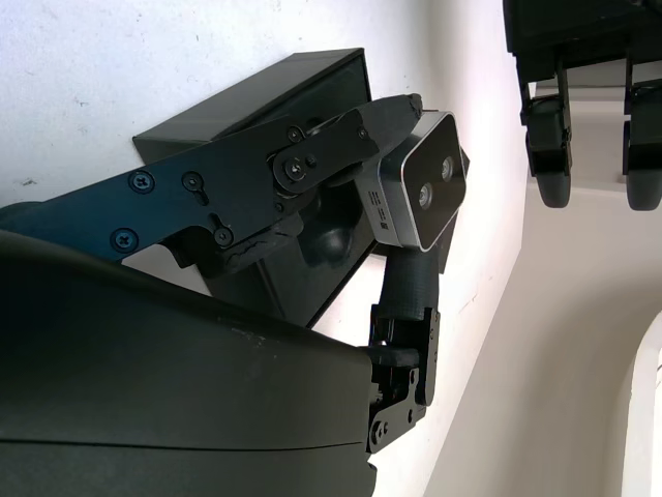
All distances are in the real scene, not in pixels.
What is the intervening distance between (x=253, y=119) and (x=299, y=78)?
0.034 m

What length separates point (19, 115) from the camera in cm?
10.2

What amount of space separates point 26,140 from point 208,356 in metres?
0.087

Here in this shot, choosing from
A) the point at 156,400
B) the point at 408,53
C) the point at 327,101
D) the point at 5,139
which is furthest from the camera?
the point at 408,53

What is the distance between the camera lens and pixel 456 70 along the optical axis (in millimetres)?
369

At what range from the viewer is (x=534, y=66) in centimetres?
24.4

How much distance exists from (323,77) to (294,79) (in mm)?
11

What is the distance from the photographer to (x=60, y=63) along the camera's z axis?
0.351 ft

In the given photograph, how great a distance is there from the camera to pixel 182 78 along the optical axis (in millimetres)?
138

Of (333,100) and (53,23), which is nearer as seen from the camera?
(53,23)

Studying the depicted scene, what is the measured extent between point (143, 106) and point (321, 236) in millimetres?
76

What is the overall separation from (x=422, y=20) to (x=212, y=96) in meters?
0.203

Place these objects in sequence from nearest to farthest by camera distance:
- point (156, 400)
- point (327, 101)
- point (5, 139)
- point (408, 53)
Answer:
point (156, 400) → point (5, 139) → point (327, 101) → point (408, 53)

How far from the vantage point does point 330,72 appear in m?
0.152

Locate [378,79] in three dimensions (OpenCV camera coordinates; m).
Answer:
(0.024, -0.104, 0.248)

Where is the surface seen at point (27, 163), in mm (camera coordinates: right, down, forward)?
(-82, -23, 105)

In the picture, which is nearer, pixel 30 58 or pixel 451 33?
pixel 30 58

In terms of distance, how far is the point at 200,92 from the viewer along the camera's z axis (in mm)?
145

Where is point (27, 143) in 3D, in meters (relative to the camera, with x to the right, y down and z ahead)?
(-0.081, -0.028, 0.104)

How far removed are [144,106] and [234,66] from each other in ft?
0.138

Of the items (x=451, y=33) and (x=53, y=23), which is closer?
(x=53, y=23)

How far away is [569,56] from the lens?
23.3 cm

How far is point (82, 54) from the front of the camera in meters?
0.111
